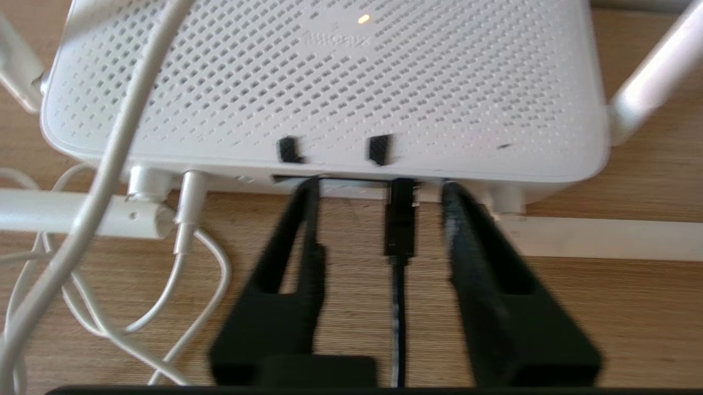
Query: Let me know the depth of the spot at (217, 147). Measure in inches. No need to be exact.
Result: About 5in.
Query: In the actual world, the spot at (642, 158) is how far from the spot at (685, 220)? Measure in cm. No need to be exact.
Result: Close to 3cm.
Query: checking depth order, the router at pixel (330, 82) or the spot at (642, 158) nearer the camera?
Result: the router at pixel (330, 82)
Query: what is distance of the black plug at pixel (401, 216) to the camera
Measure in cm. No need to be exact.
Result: 12cm or so.
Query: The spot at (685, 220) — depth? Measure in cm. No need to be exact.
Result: Its depth is about 16cm.
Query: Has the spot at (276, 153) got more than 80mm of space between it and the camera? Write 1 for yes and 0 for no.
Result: 1
